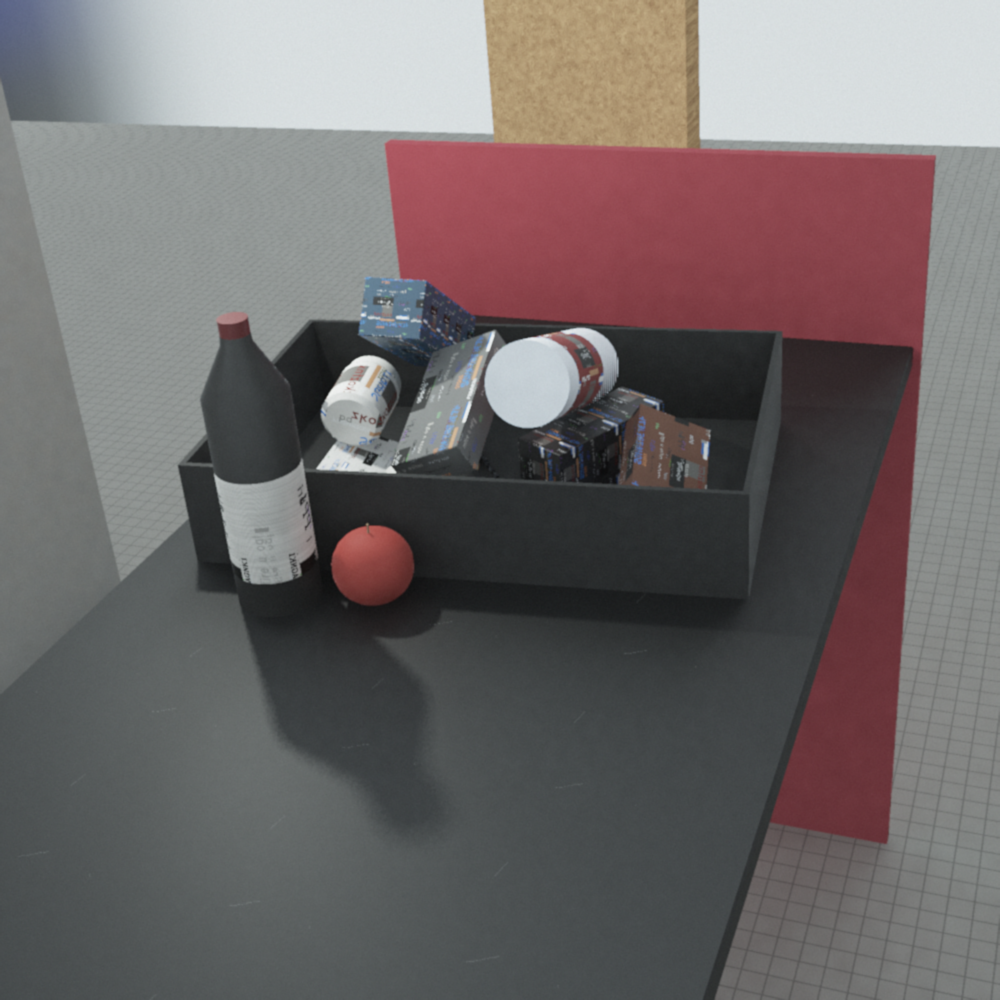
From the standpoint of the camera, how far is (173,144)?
6.562 meters

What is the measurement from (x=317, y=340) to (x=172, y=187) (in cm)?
435.7

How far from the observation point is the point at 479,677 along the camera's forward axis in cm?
138.4

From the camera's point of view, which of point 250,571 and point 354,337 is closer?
point 250,571

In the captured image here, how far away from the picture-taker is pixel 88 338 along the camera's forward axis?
15.066ft

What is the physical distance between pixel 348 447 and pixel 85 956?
0.720m

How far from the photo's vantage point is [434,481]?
1485 mm

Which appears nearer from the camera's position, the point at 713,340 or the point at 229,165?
the point at 713,340

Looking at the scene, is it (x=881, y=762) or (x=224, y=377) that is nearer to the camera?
(x=224, y=377)

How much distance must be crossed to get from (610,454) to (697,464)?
111mm

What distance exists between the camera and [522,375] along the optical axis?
1468 mm

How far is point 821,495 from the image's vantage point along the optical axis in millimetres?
1633

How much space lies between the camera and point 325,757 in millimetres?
1297

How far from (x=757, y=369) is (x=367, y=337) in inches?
18.76

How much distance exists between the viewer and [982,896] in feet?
7.445

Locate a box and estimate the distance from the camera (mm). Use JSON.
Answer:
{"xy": [412, 318], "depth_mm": 1610}

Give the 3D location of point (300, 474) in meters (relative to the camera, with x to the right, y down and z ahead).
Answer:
(-0.199, -0.025, 1.459)

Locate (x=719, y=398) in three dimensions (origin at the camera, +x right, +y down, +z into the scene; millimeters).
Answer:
(269, -124, 1796)
